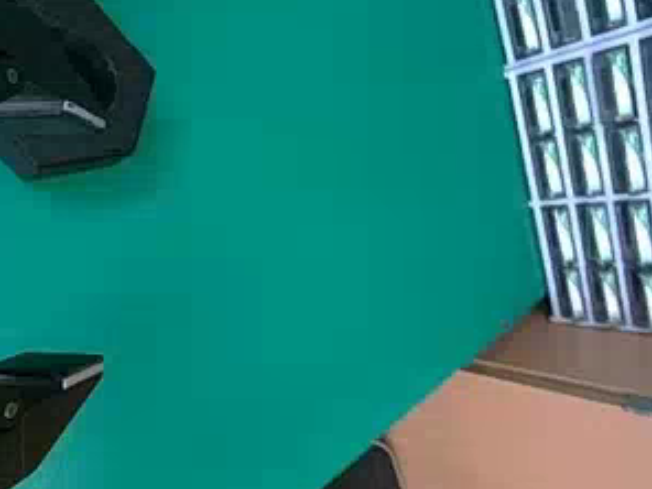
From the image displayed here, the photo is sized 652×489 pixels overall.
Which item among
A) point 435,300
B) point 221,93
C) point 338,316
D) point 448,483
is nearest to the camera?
point 221,93

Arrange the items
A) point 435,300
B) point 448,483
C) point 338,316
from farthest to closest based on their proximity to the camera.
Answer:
point 448,483 → point 435,300 → point 338,316

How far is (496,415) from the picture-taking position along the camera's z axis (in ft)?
1.934

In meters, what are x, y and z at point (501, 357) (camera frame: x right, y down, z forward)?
(0.216, 0.141, 0.597)

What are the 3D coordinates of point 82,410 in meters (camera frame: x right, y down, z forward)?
(-0.149, 0.102, 0.285)

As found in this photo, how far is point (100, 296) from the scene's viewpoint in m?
0.293

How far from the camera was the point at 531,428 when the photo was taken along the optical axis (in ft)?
1.821

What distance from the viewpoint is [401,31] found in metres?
0.468

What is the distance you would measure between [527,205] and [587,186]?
0.246 feet

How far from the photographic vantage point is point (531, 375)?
55.1cm

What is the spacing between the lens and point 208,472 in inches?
13.23

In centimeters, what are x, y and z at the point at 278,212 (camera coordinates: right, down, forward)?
(-3.8, -2.5, 37.8)

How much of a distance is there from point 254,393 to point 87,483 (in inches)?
4.90

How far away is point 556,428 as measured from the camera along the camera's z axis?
531mm

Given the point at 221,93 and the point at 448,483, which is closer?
the point at 221,93

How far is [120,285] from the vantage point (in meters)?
0.301

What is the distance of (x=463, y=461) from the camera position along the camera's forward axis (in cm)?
66.3

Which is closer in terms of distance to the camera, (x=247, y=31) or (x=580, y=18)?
(x=247, y=31)

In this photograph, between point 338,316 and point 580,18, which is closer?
point 338,316

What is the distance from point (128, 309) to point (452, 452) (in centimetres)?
54.2

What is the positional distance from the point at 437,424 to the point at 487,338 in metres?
0.192

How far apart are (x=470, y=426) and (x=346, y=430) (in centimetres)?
28.1

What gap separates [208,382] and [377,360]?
17.0 centimetres
